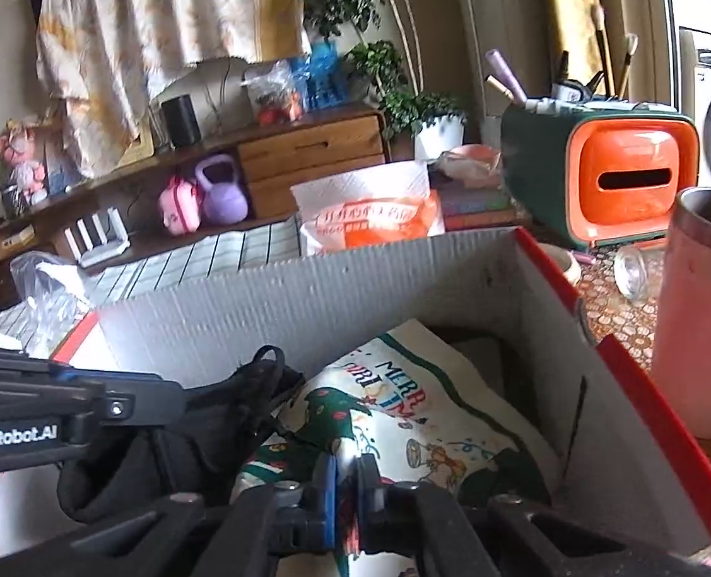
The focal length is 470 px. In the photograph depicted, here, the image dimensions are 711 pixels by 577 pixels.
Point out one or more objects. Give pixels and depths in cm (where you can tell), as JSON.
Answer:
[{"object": "grey corrugated box", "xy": [357, 297], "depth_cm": 26.9}, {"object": "white Christmas-print cloth", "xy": [420, 423]}]

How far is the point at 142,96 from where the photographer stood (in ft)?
5.14

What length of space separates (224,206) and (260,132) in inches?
11.62

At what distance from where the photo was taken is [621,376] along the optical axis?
14.0cm

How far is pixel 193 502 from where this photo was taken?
8.7cm

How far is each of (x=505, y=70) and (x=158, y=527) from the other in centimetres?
44.6

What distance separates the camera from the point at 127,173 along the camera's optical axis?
1.60 m

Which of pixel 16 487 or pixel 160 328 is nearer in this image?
pixel 16 487

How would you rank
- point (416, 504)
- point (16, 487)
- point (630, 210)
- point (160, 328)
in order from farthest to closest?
point (630, 210)
point (160, 328)
point (16, 487)
point (416, 504)

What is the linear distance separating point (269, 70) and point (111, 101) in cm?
62.7

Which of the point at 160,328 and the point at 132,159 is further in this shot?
the point at 132,159

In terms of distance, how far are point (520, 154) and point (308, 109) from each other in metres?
1.44

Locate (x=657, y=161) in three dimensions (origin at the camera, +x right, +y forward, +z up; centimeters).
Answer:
(28.8, 37.4, 13.2)

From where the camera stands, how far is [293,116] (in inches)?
64.06

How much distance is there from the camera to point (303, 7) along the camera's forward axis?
4.807 ft

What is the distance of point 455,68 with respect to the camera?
162.1cm

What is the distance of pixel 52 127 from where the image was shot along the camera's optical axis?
1.60m

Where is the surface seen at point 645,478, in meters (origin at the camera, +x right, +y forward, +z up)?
(0.092, 0.119, -0.057)
